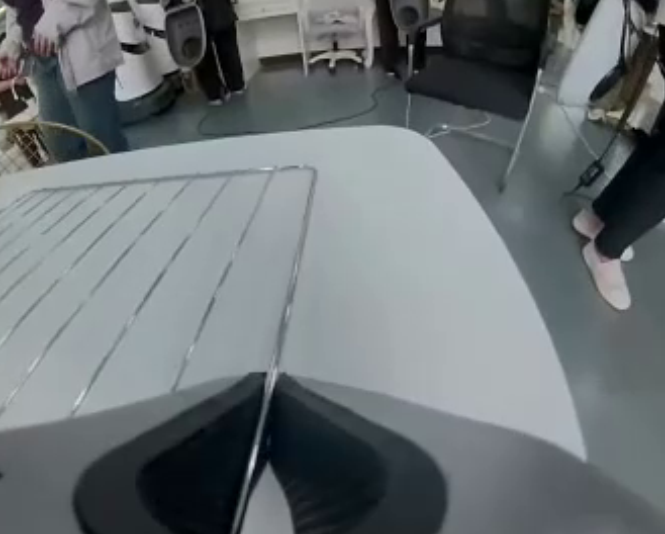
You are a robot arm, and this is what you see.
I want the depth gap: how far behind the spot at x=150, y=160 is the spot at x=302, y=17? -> 204.0 cm
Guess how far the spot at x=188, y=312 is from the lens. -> 13.3 cm
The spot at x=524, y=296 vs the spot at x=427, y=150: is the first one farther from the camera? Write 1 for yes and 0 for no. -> 0
